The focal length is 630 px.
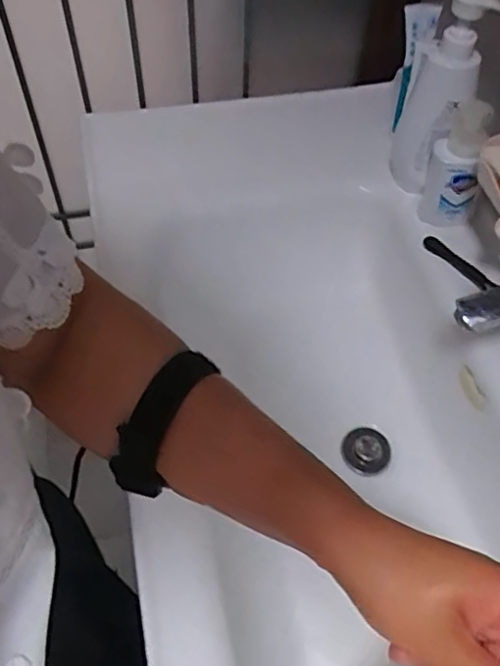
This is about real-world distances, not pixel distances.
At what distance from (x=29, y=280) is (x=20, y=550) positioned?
13.7 cm

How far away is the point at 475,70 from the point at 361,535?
1.768 feet

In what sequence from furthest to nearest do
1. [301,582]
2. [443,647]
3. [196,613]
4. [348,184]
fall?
[348,184]
[301,582]
[196,613]
[443,647]

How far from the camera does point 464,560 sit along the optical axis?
12.17 inches

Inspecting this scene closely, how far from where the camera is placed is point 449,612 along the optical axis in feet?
0.974

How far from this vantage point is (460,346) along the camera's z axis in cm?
69.4

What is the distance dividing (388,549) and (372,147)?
2.030 ft

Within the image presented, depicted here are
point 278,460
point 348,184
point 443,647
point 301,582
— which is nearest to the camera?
point 443,647

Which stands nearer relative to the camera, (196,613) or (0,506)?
(0,506)

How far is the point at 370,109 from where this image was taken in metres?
0.833

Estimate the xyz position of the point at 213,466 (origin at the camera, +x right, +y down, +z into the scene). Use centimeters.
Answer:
(-1.9, 7.2, 34.5)

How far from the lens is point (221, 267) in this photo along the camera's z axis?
0.905 m

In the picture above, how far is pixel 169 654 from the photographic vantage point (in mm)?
504

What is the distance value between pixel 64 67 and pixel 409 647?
30.42 inches

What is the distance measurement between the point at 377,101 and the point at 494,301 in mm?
402

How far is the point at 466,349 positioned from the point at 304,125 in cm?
41.9

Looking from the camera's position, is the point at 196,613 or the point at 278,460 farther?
the point at 196,613

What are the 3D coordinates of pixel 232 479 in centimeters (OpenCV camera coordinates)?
(-0.9, 7.9, 34.3)

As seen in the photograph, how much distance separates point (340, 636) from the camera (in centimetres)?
57.4

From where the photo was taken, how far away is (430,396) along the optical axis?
711 mm

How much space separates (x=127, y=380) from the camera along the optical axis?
35.4cm

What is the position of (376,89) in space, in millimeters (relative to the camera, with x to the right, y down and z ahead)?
(182, -350, 873)

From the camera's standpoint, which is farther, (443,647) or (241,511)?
(241,511)
